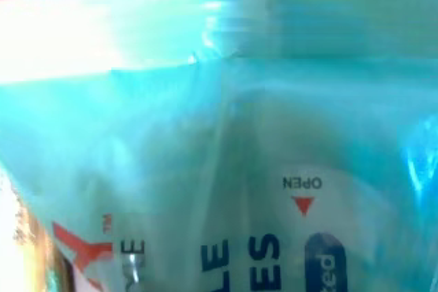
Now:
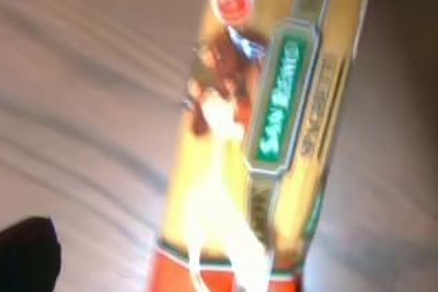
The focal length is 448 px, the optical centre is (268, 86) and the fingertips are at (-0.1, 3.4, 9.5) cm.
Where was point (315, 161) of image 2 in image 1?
[30, 246]
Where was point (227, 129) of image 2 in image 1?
out of view
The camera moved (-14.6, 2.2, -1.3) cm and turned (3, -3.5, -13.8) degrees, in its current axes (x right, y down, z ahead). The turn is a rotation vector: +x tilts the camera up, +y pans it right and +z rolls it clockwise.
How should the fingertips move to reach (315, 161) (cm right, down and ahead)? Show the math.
In image 1: (30, 246)
Lens distortion: small
Without the rotation = (30, 246) rotated by (-3, 3.5, 13.8) degrees = (27, 209)
Parallax in x = 27 − 315 = -288 px
Pixels from centre = 27 − 268 = -241 px
Depth = (focal length × move right − pixels from centre × move ahead) / parallax = (448 × (-14.6) − (-241) × (-1.3)) / (-288) = (-6540.8 − 313.3) / (-288) = -6854.1 / (-288) = 23.8 cm
Right of the camera = (x − centre x) × depth / focal length = (315 − 268) × 23.8 / 448 = 2.5 cm
Down from the camera = (y − centre y) × depth / focal length = (161 − 86) × 23.8 / 448 = 4.0 cm
Offset = (right, down, depth) − fingertips = (2.5, 4.0, 23.8) − (-0.1, 3.4, 9.5) = (2.6, 0.6, 14.3) cm
Is that point where the fingertips would close? no
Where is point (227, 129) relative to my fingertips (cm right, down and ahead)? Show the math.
In image 1: out of view, so can't triangulate
Estimated depth ≈ 22.2 cm
Right of the camera = (x − centre x) × depth / focal length = (227 − 268) × 22.2 / 448 = -2.0 cm
Down from the camera = (y − centre y) × depth / focal length = (129 − 86) × 22.2 / 448 = 2.1 cm
Offset = (right, down, depth) − fingertips = (-2.0, 2.1, 22.2) − (-0.1, 3.4, 9.5) = (-1.9, -1.3, 12.7) cm
Is that point where the fingertips would close? no
